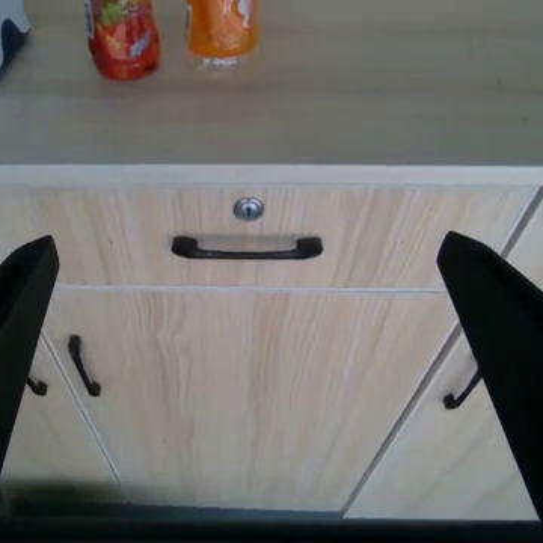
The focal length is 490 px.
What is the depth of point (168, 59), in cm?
43.3
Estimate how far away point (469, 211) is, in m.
0.347
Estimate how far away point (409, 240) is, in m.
0.373
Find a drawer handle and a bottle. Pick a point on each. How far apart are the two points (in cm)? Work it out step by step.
Drawer handle: at (309, 248), depth ~ 37.2 cm
Bottle: at (121, 27), depth ~ 39.6 cm
Offset in the image plane ~ 23.2 cm
Depth offset = 39.6 - 37.2 = 2.4 cm
Total distance = sqrt(offset in the image plane**2 + depth offset**2) = sqrt(23.2**2 + 2.4**2) = 23.3 cm
